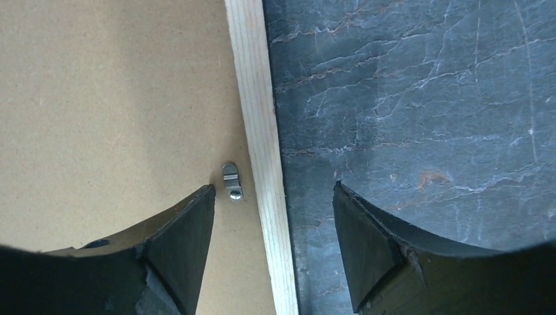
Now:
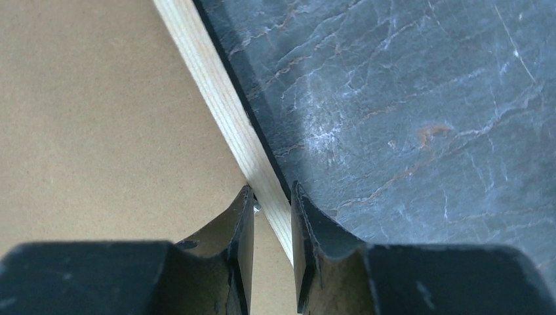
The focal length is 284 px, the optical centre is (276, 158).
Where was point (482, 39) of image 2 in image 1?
[508, 109]
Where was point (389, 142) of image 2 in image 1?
[391, 174]
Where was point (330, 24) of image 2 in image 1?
[378, 47]
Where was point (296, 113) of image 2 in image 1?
[315, 120]
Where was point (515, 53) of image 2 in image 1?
[530, 131]
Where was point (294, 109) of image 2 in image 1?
[315, 115]
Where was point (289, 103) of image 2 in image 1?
[313, 108]
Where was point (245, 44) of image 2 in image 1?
[290, 37]
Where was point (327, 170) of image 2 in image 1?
[325, 182]
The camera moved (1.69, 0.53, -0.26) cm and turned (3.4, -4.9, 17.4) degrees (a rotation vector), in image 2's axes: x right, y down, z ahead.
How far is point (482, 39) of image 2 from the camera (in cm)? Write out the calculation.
In image 1: (508, 109)
Lens distortion: small
With the camera's turn undone = (508, 109) rotated by (-3.4, 4.9, -17.4) degrees = (522, 48)
Disparity in x = 522 - 482 = 40 px
Pixels from centre = 522 - 276 = 246 px
Depth = (focal length * move right - pixels from centre * move ahead) / disparity = (284 * 1.69 - 246 * (-0.26)) / 40 = (479.96 - (-63.96)) / 40 = 543.92 / 40 = 13.6 cm
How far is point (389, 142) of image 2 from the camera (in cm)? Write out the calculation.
In image 1: (391, 174)
Lens distortion: small
With the camera's turn undone = (391, 174) rotated by (-3.4, 4.9, -17.4) degrees = (422, 151)
Disparity in x = 422 - 389 = 33 px
Pixels from centre = 422 - 276 = 146 px
Depth = (focal length * move right - pixels from centre * move ahead) / disparity = (284 * 1.69 - 146 * (-0.26)) / 33 = (479.96 - (-37.96)) / 33 = 517.92 / 33 = 15.7 cm
